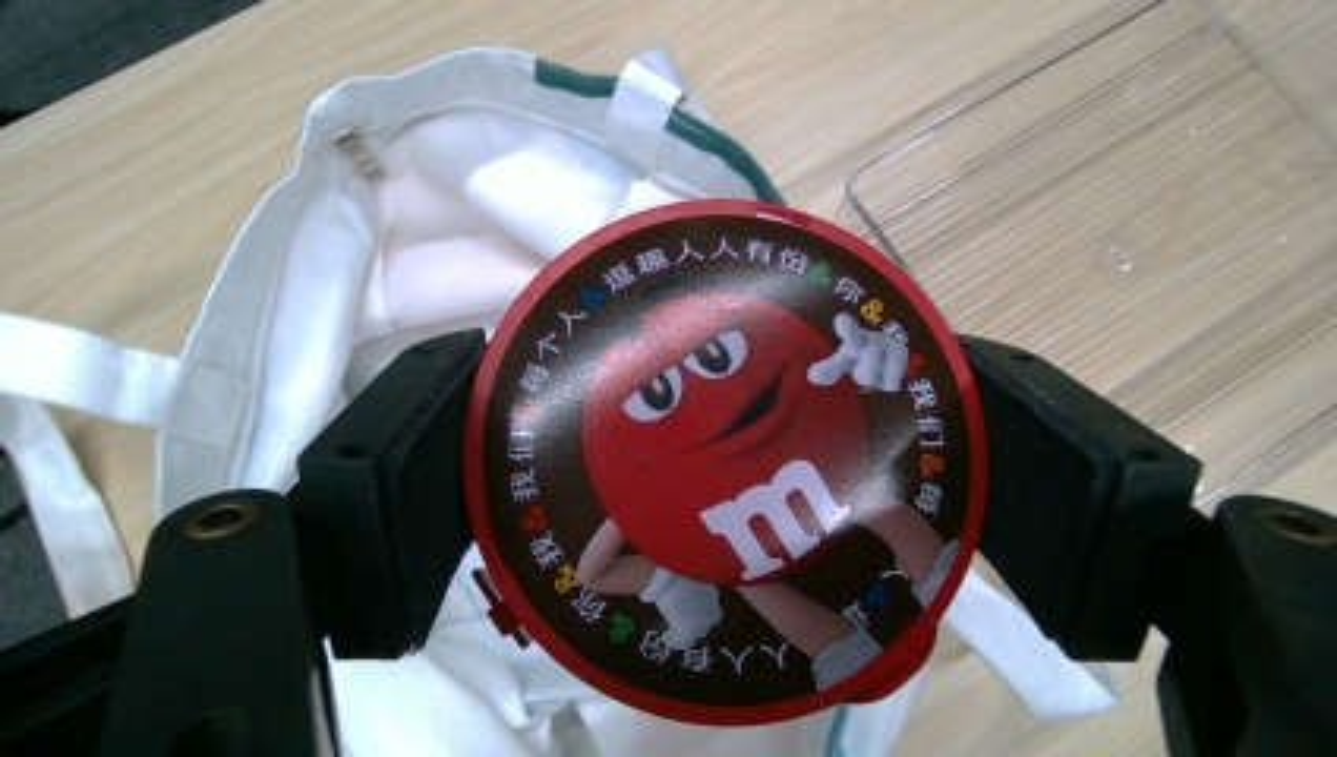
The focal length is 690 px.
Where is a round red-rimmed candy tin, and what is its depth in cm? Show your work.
Location: (726, 427)
Endpoints: (471, 463), (985, 463)
Apparent span = 985 - 471 = 514 px
Physical span: about 6.2 cm
Depth = focal length * physical span / apparent span = 690 * 6.2 / 514 = 8.3 cm
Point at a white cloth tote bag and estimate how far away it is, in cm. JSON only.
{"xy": [474, 156], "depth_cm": 29.1}
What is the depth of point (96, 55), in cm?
112.4
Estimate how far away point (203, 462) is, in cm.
23.4
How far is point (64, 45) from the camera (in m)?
1.13
